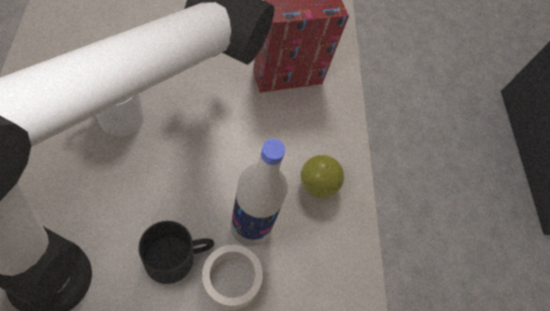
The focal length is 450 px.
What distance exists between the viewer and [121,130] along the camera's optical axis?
869 mm

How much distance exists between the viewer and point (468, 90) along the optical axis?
7.536 feet

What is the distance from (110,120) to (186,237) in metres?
0.268

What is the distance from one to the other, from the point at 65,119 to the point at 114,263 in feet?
1.298

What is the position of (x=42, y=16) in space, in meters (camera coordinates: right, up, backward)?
(-0.520, 0.312, -1.000)

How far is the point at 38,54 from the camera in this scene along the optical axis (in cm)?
95.0

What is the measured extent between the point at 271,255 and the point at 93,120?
44.3 centimetres

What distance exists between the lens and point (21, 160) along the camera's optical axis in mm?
427

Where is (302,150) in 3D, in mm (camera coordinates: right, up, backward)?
(57, 10, -933)

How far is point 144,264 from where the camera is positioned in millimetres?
700

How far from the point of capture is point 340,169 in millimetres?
846

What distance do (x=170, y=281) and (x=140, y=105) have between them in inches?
13.24

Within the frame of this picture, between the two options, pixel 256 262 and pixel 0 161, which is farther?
pixel 256 262

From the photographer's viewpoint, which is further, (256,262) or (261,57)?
(261,57)

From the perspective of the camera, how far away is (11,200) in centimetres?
47.2

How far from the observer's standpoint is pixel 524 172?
6.904 feet
